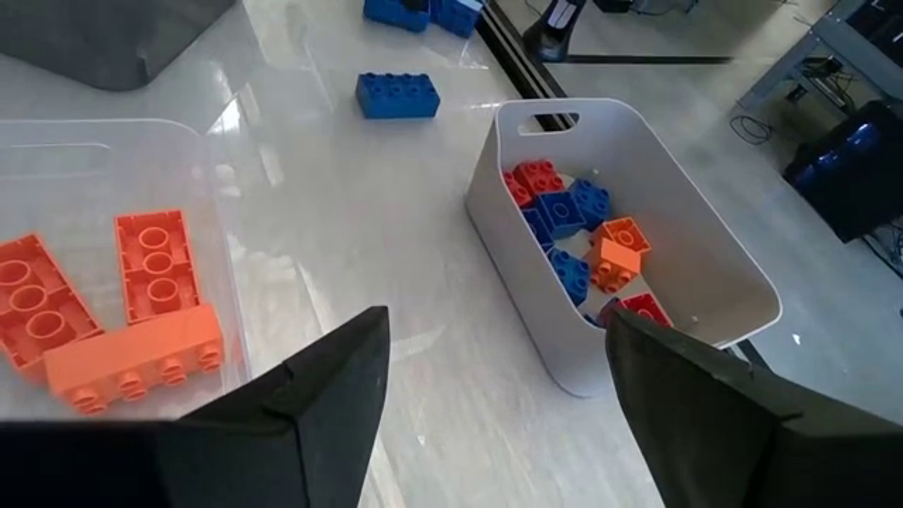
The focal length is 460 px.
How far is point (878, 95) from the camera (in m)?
2.209
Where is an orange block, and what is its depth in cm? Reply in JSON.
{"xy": [105, 369], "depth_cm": 18.4}
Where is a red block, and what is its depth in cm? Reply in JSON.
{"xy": [538, 177], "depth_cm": 36.5}
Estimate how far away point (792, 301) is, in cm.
177.7
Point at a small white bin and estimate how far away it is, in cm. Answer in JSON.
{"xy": [710, 284], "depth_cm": 32.4}
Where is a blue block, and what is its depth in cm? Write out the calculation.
Pixel: (397, 96)
Endpoints: (357, 95), (438, 95)
Apparent size = 438 - 357 = 81 px
Actual size ~ 6.7 cm
Depth = focal length * actual size / apparent size = 460 * 6.7 / 81 = 38.0 cm
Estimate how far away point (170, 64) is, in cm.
33.9
